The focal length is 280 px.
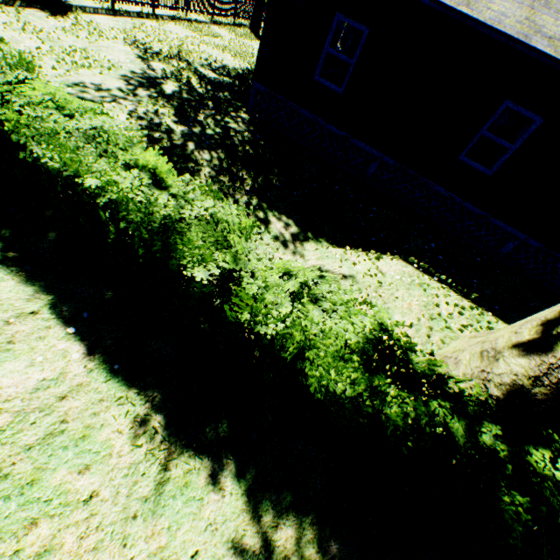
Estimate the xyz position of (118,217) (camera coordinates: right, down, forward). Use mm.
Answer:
(-1937, -751, 3359)

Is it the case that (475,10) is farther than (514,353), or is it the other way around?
(475,10)

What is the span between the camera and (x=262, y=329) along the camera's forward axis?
2891 mm

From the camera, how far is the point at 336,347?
2.93m

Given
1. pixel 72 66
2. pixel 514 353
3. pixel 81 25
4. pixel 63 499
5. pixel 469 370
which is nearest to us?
pixel 63 499

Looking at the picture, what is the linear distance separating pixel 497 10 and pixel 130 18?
49.5 ft

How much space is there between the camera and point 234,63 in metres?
13.9

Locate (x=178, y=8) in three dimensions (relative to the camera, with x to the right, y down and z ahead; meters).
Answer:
(-5.79, -15.43, 15.91)

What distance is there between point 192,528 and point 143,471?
767 mm

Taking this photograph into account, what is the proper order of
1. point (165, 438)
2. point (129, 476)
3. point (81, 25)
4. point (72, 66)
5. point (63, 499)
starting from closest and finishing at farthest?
point (63, 499), point (129, 476), point (165, 438), point (72, 66), point (81, 25)

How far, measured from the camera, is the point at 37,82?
4098 mm

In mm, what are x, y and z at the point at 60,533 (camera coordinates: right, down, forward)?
(-1890, 2184, 2414)

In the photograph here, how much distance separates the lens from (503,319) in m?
6.37

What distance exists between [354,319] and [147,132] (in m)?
7.53

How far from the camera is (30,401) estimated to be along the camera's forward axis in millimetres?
2988

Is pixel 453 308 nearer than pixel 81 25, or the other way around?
pixel 453 308

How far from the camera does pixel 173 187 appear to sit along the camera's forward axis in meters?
3.87

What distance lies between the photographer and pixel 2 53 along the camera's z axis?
419 cm

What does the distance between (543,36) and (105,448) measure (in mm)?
10437

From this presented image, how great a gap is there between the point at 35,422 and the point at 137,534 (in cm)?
152

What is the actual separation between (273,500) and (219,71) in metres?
15.0

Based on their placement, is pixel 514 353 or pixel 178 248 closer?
pixel 178 248

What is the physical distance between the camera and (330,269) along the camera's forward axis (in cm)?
590
